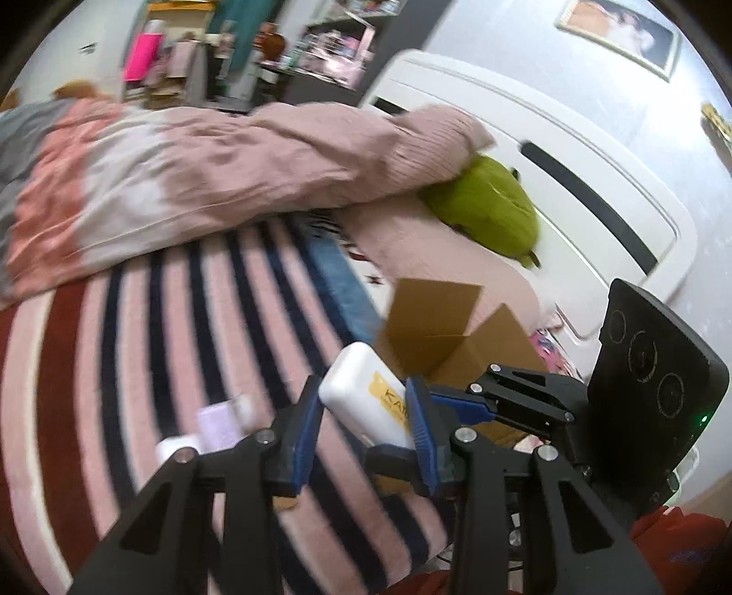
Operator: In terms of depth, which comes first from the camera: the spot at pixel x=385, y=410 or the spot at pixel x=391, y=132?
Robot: spot at pixel x=385, y=410
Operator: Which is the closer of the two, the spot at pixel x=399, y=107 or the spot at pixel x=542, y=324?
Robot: spot at pixel x=542, y=324
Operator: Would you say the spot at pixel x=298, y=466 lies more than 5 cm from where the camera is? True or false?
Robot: true
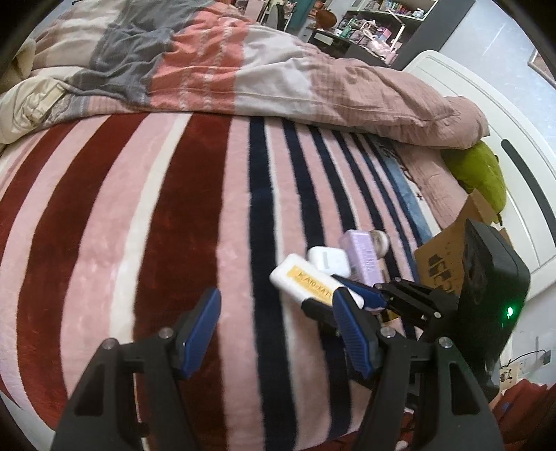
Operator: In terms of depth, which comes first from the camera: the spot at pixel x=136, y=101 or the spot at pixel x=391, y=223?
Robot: spot at pixel x=136, y=101
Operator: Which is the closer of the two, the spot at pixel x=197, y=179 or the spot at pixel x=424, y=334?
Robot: spot at pixel x=424, y=334
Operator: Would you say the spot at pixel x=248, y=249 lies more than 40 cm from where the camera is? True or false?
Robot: false
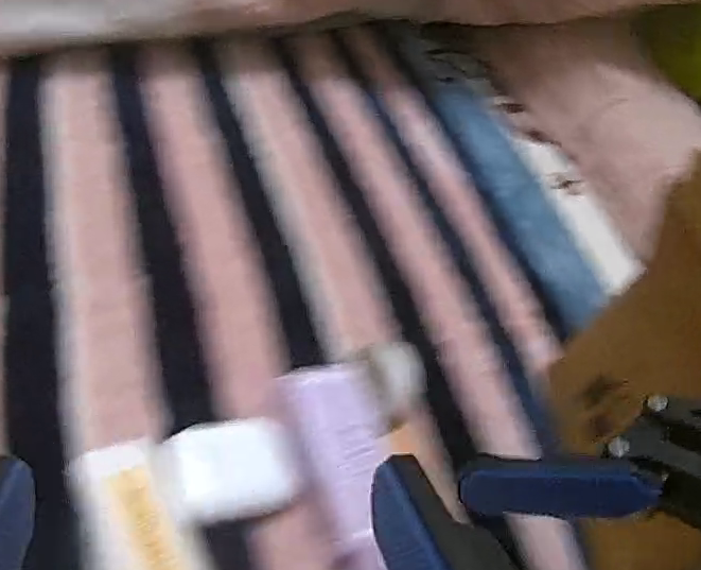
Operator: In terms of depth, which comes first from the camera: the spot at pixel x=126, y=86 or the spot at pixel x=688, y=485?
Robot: spot at pixel x=688, y=485
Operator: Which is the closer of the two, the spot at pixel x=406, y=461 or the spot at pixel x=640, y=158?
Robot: spot at pixel x=406, y=461
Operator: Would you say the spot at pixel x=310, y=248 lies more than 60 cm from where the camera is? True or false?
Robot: false
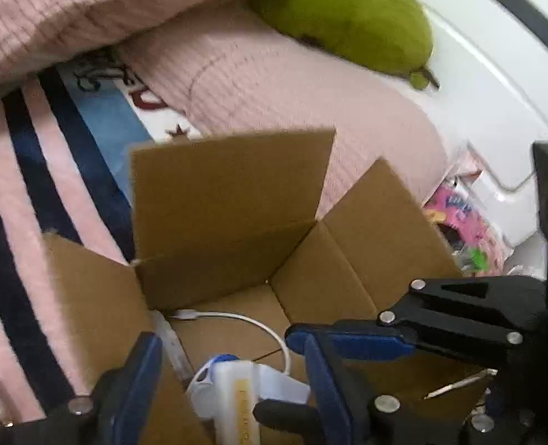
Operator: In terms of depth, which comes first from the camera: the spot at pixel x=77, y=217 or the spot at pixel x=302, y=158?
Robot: spot at pixel x=302, y=158
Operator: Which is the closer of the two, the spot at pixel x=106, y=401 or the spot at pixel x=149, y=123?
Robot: spot at pixel x=106, y=401
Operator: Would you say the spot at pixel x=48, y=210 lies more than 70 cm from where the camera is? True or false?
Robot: false
